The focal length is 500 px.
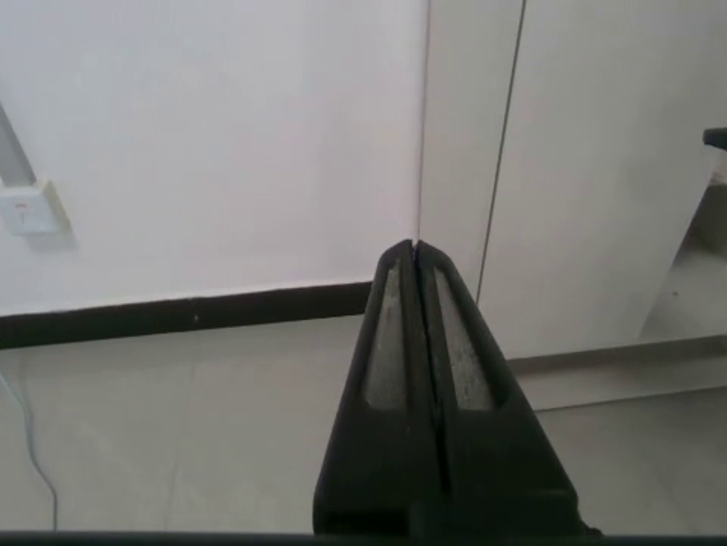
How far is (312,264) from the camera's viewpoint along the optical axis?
74.6 centimetres

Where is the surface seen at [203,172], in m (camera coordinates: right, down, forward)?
(-0.205, -0.129, 0.641)

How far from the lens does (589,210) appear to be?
1.541 ft

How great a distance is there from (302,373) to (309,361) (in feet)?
0.076

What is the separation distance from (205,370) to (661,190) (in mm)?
620

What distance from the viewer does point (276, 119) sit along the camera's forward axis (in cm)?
61.6

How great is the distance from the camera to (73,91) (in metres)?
0.569

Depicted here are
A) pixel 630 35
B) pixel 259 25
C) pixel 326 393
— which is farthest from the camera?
pixel 326 393

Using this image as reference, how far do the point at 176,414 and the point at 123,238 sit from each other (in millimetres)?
250

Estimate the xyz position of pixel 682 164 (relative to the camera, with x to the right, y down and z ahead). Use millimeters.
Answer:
(297, -101, 456)

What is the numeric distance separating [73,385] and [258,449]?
0.964ft

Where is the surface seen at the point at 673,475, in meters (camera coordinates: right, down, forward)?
(0.394, 0.257, 0.616)

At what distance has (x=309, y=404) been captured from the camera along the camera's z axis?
69.0 cm

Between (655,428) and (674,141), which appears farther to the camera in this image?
(655,428)

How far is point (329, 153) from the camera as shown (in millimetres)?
650

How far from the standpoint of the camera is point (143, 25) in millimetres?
543

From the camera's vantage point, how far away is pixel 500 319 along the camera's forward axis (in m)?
0.540

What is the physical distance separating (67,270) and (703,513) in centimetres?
87.7

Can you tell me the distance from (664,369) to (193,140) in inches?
28.96

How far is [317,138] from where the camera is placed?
63.6 cm

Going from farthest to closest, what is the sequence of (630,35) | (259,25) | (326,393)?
(326,393) → (259,25) → (630,35)

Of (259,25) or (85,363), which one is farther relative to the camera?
(85,363)
